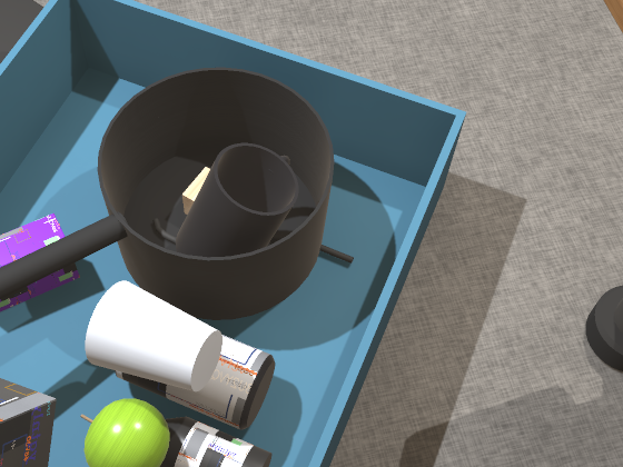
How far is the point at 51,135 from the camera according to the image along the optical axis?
927 millimetres

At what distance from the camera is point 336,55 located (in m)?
1.00

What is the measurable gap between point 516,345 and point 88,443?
0.39 m

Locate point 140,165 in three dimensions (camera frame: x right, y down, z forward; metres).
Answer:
(-0.163, -0.065, 0.880)

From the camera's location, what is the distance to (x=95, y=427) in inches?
26.75

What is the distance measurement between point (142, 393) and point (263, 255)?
0.17 metres

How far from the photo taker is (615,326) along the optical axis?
2.660ft

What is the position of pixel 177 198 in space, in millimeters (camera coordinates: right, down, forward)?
(-130, -34, 890)

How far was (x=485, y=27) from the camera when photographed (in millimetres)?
1033

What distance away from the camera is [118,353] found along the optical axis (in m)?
0.68

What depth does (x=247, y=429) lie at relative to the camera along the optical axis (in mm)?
779

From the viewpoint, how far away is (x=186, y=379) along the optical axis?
674 millimetres

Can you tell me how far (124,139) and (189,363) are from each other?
252mm

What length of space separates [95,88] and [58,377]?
32.3cm

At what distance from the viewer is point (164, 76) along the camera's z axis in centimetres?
93.4

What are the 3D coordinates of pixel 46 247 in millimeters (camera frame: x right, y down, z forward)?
(-208, 11, 718)
